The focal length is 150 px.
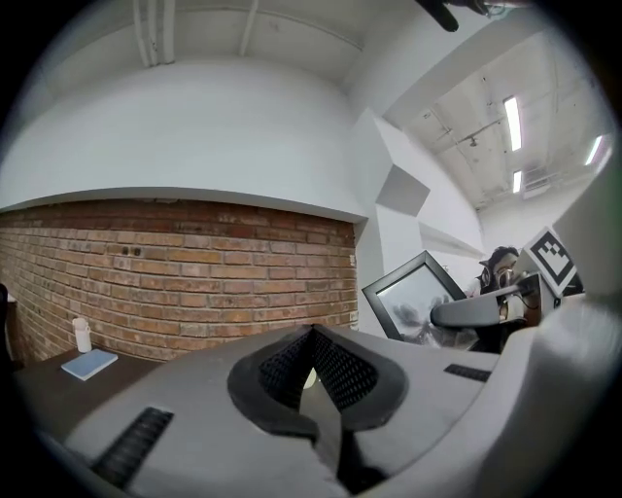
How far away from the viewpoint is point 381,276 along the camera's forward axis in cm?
64.2

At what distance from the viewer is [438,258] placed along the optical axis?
1.331 m

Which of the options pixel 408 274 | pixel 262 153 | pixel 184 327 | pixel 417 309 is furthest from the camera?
pixel 262 153

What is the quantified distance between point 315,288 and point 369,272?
28.7 centimetres

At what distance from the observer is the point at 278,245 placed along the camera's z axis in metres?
0.652

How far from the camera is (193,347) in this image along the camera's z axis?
1.366 ft

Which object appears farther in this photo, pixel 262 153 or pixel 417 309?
pixel 262 153

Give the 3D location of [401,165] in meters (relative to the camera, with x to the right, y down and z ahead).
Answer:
(0.455, -0.424, 0.614)

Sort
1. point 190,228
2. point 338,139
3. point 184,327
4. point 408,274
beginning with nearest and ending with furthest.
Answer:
point 408,274
point 184,327
point 190,228
point 338,139

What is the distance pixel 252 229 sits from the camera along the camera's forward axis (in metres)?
0.616

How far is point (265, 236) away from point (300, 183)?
283 mm

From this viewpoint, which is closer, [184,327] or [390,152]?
[184,327]

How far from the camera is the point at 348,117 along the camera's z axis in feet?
3.062

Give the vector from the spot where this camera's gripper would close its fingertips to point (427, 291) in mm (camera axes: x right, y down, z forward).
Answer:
(139, 0, 45)

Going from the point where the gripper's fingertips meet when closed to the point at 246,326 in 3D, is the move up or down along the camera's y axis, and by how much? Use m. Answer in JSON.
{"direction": "down", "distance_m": 0.259}

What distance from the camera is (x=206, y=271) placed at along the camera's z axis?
50.6cm

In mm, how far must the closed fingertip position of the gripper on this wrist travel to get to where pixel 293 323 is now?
572

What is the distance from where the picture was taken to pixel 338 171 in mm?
723

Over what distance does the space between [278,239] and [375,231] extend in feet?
1.556

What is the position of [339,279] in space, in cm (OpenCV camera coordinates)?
(14.5, 15.8, 74.7)

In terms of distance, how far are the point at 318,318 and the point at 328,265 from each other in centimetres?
26.7

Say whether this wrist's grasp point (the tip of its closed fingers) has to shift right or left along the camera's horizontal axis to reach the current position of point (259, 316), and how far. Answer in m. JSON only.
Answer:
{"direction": "left", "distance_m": 0.226}

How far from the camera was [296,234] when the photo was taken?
2.292 feet

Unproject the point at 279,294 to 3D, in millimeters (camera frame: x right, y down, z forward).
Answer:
(-140, 194, 609)

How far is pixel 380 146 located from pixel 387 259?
59.1 cm

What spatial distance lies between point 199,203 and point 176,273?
1.022 ft
